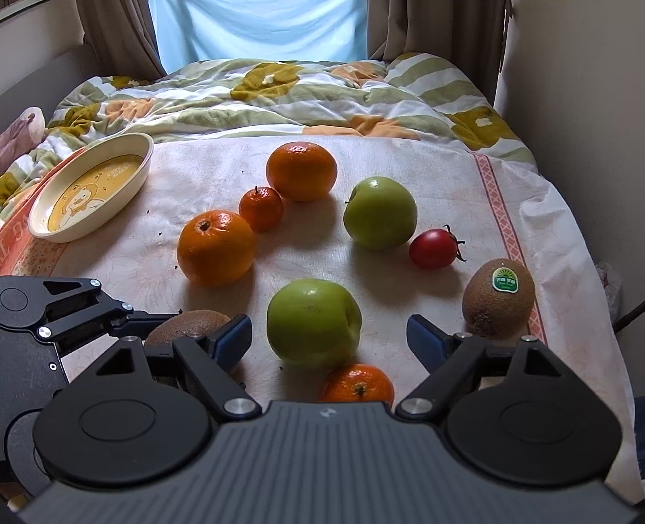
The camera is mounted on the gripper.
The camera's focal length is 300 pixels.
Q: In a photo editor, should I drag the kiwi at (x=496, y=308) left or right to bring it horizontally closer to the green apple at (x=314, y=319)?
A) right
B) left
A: B
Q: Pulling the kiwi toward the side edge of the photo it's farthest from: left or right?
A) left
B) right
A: A
